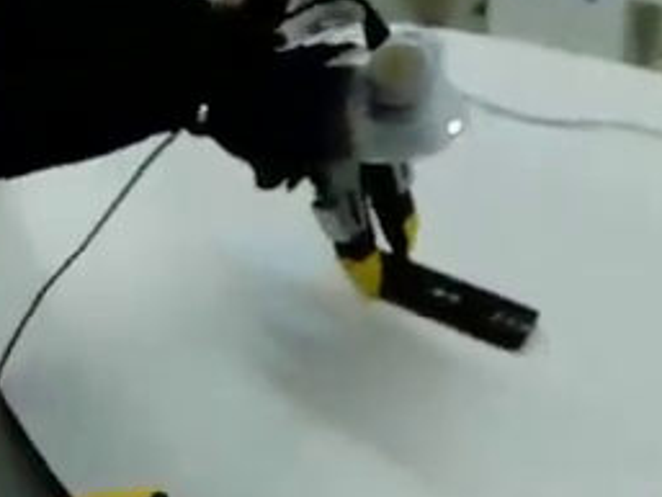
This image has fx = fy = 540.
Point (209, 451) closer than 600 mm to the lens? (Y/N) Y
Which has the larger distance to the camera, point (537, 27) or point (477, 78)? Point (537, 27)
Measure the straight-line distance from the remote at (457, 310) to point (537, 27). 2650 mm
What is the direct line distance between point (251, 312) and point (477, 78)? 652 mm
